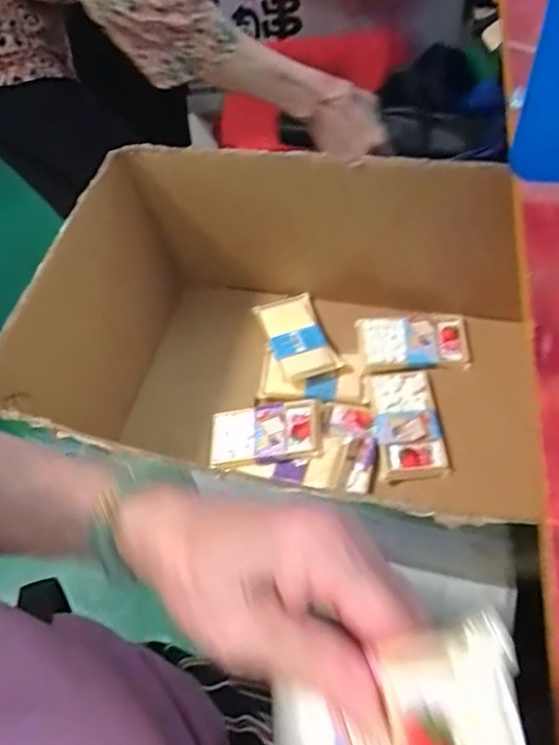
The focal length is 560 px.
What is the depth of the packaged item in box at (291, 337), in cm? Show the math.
Endpoints: (279, 300), (316, 376)
Actual span ≈ 11.0 cm
Span in pixels = sqrt((316 - 279)^2 + (376 - 300)^2) = 85 px
Distance from the camera = focal length * actual span / span in pixels = 560 * 11.0 / 85 = 72.5 cm
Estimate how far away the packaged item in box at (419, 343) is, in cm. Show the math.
Endpoints: (358, 346), (467, 340)
Actual span ≈ 13.8 cm
Span in pixels = sqrt((467 - 358)^2 + (346 - 340)^2) = 109 px
Distance from the camera = focal length * actual span / span in pixels = 560 * 13.8 / 109 = 70.9 cm
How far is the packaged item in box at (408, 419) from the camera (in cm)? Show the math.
Endpoints: (397, 371), (415, 478)
Actual span ≈ 12.6 cm
Span in pixels = sqrt((415 - 397)^2 + (478 - 371)^2) = 109 px
Distance from the camera = focal length * actual span / span in pixels = 560 * 12.6 / 109 = 64.7 cm
